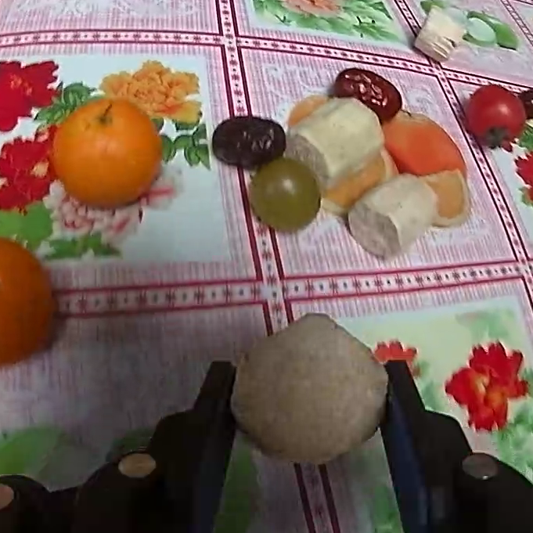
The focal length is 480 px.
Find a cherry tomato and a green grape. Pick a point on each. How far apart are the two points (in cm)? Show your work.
Cherry tomato: pixel (492, 114), depth: about 21.9 cm
Green grape: pixel (283, 189), depth: about 15.6 cm
Offset across the image: about 11.0 cm
Depth offset = 21.9 - 15.6 = 6.3 cm
Straight-line distance = sqrt(offset across the image^2 + depth offset^2) = sqrt(11.0^2 + 6.3^2) = 12.7 cm
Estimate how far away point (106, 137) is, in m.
0.13
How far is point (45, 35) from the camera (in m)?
0.18
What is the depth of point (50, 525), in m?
0.07
